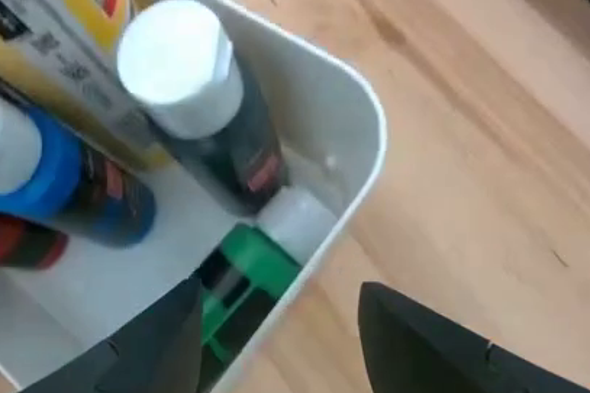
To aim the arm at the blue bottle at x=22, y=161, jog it 71 mm to the left and 34 mm up.
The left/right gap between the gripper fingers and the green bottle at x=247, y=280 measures 9 mm to the left.
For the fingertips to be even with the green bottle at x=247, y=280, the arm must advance 52 mm.
